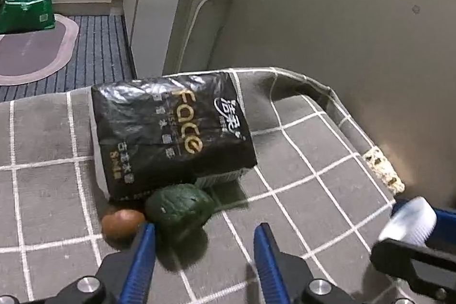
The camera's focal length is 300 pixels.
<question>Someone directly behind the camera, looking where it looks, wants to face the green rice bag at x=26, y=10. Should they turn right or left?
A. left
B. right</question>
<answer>A</answer>
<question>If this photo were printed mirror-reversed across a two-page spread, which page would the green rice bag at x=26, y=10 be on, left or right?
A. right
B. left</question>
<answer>A</answer>
